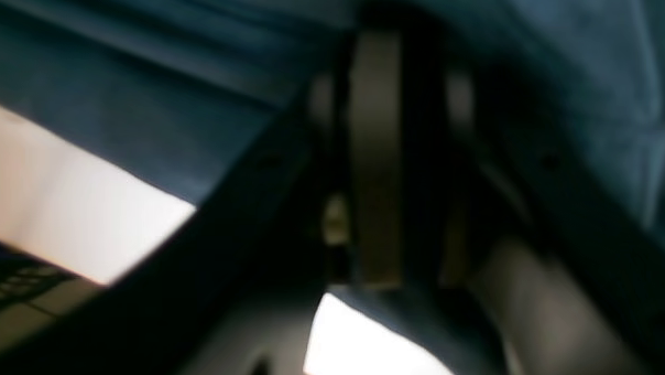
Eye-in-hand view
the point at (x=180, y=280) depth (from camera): 0.067 m
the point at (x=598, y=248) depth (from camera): 0.065 m
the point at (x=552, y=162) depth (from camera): 0.080 m
